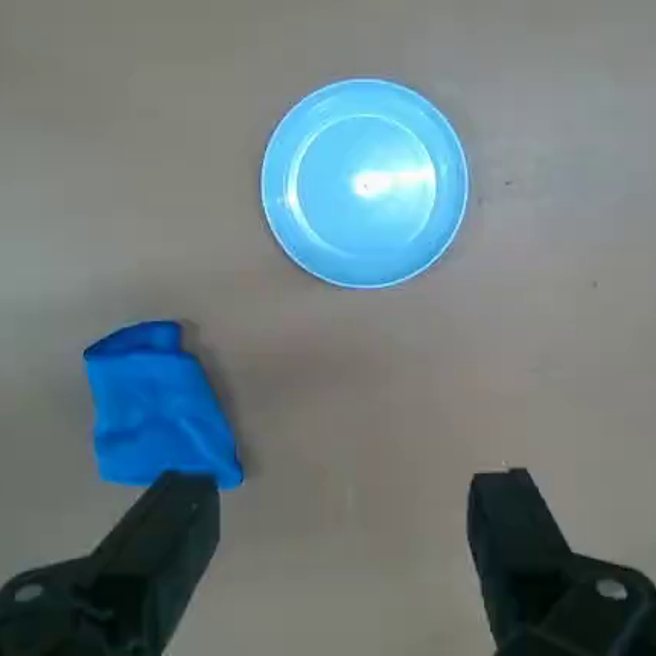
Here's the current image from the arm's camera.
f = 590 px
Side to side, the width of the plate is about 198 millimetres.
